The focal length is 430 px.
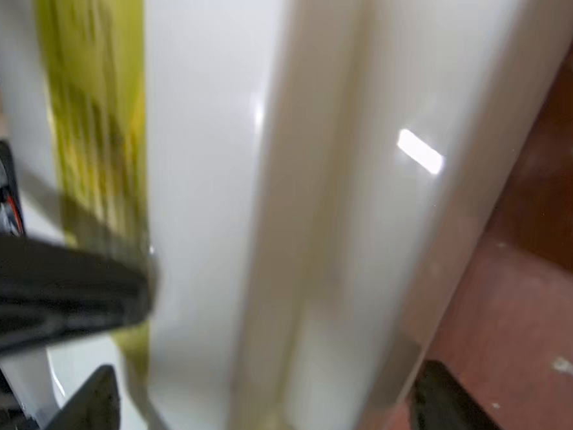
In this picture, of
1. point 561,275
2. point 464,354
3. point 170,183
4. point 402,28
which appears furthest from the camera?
point 464,354

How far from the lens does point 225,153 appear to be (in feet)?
0.201

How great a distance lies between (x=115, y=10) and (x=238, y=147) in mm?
28

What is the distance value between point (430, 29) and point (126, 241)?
68mm

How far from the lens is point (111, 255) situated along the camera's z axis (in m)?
0.094

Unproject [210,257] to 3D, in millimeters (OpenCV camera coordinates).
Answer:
(-14, 6, 80)

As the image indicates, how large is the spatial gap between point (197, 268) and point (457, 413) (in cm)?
5.4

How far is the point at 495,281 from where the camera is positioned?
125 mm

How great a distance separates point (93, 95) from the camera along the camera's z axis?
76 mm

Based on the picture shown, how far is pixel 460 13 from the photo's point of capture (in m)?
0.049

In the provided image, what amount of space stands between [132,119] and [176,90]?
0.044 ft

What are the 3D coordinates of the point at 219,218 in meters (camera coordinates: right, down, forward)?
(-0.011, 0.000, 0.071)

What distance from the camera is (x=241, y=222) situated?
0.068 meters

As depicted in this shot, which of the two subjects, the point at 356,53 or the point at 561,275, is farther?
the point at 561,275

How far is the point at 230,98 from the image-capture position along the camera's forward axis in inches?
2.22

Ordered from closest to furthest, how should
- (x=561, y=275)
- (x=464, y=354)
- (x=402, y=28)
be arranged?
(x=402, y=28)
(x=561, y=275)
(x=464, y=354)

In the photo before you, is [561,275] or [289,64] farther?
[561,275]

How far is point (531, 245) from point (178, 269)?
88 millimetres

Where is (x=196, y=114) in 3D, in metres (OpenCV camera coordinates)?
(-0.013, -0.014, 0.062)

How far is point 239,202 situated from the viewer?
0.213 feet

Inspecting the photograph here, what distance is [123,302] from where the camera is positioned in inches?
3.46

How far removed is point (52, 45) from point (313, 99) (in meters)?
0.056
